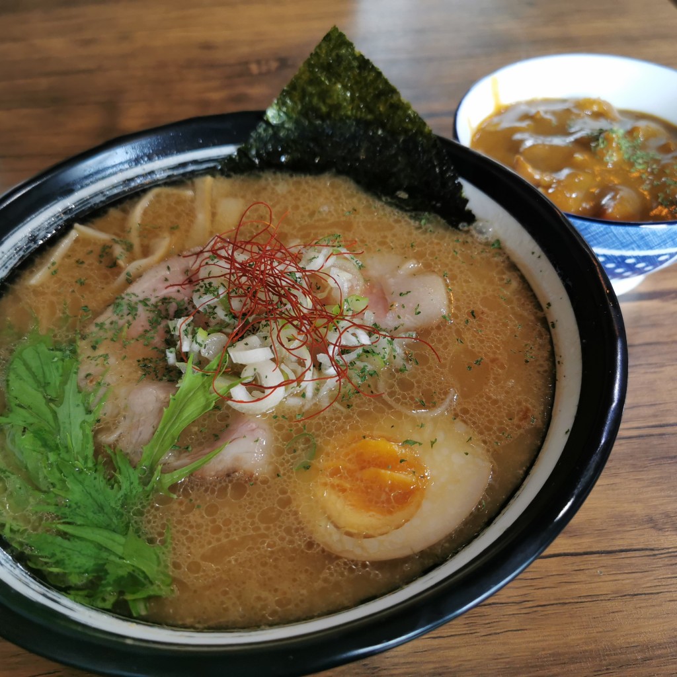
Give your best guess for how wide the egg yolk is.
30mm
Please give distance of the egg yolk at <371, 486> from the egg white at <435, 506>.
18mm
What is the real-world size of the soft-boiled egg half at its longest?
53mm
